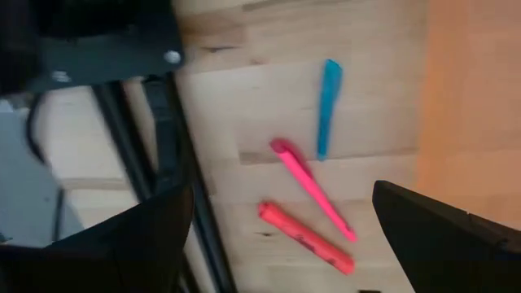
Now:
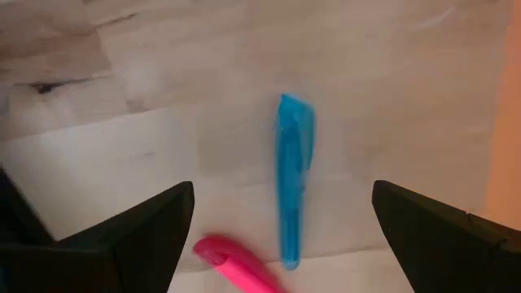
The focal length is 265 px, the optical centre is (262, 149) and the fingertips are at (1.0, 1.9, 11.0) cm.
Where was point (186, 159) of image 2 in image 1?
[272, 92]
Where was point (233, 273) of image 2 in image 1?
[289, 160]
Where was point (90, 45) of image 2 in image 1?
[240, 31]
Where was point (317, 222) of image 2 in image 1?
[337, 134]
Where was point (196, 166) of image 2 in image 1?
[276, 96]
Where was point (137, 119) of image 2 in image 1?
[254, 68]
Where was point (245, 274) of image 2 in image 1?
[295, 162]
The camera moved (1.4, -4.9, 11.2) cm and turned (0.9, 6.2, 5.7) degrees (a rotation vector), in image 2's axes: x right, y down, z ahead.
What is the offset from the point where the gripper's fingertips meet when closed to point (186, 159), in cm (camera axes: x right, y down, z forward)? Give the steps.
In image 1: (272, 92)
Lens distortion: small
Corrected for the turn = (272, 92) rotated by (-0.9, -6.2, -5.7) degrees = (238, 97)
Shift in y = 97 − 159 = -62 px
Pixels from centre = 97 − 149 = -52 px
Depth = (focal length × move down − pixels from centre × move ahead) ÷ shift = (265 × (-4.9) − (-52) × 11.2) ÷ (-62) = (-1298.5 − (-582.4)) ÷ (-62) = -716.1 ÷ (-62) = 11.6 cm
Right of the camera = (x − centre x) × depth ÷ focal length = (186 − 262) × 11.6 ÷ 265 = -3.3 cm
Down from the camera = (y − centre y) × depth ÷ focal length = (159 − 149) × 11.6 ÷ 265 = 0.4 cm
Offset = (right, down, depth) − fingertips = (-3.3, 0.4, 11.6) − (1.0, 1.9, 11.0) = (-4.3, -1.5, 0.6) cm
If I closed now, would that point be between the fingertips? maybe
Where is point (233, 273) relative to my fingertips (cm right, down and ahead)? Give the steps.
In image 1: (289, 160)
Lens distortion: small
Corrected for the turn = (289, 160) rotated by (-0.9, -6.2, -5.7) degrees = (261, 163)
Shift in y = 163 − 273 = -110 px
Pixels from centre = 163 − 149 = 14 px
Depth = (focal length × move down − pixels from centre × move ahead) ÷ shift = (265 × (-4.9) − 14 × 11.2) ÷ (-110) = (-1298.5 − 156.8) ÷ (-110) = -1455.3 ÷ (-110) = 13.2 cm
Right of the camera = (x − centre x) × depth ÷ focal length = (233 − 262) × 13.2 ÷ 265 = -1.4 cm
Down from the camera = (y − centre y) × depth ÷ focal length = (273 − 149) × 13.2 ÷ 265 = 6.2 cm
Offset = (right, down, depth) − fingertips = (-1.4, 6.2, 13.2) − (1.0, 1.9, 11.0) = (-2.4, 4.3, 2.2) cm
If I closed now, would that point be between the fingertips? no
